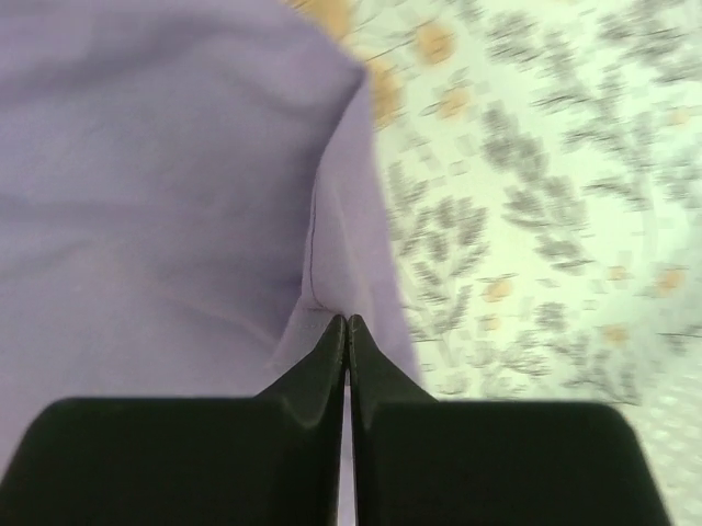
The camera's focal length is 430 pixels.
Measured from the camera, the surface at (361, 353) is 10.5 cm away.
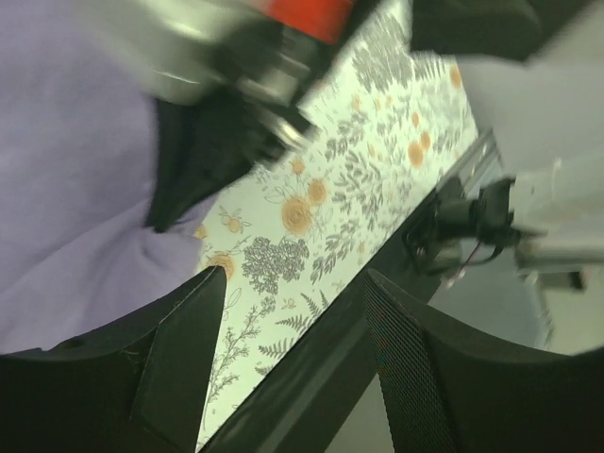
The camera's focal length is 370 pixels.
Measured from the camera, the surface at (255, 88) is 10.1 cm away.
